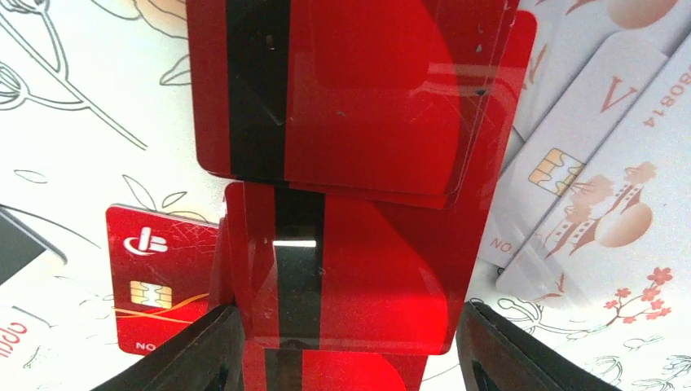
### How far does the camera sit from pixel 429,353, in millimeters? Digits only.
97

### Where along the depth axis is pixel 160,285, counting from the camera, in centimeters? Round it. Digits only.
10

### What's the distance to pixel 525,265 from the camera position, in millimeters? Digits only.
90

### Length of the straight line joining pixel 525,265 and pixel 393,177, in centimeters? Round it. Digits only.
5

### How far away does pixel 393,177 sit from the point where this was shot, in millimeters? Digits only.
73

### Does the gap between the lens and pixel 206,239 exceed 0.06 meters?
Yes.

